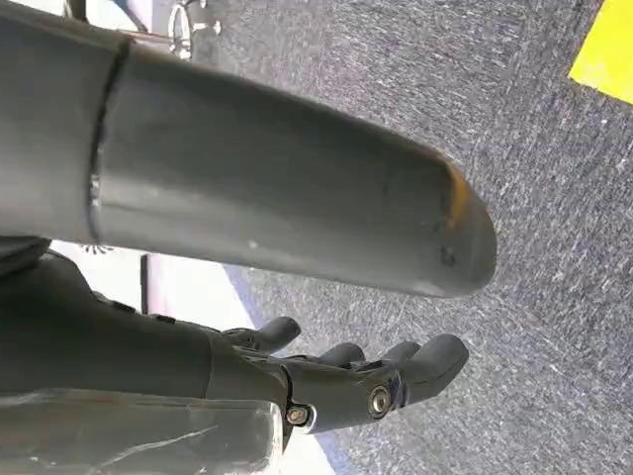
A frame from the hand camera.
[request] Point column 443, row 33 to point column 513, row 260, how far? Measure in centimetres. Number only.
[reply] 38.9
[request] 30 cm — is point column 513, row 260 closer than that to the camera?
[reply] no
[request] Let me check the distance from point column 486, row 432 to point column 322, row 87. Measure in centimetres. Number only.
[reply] 79.5
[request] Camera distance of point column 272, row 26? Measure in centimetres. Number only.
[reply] 113.5
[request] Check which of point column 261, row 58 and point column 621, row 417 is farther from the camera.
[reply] point column 261, row 58
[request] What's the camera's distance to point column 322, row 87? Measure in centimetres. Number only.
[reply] 99.3
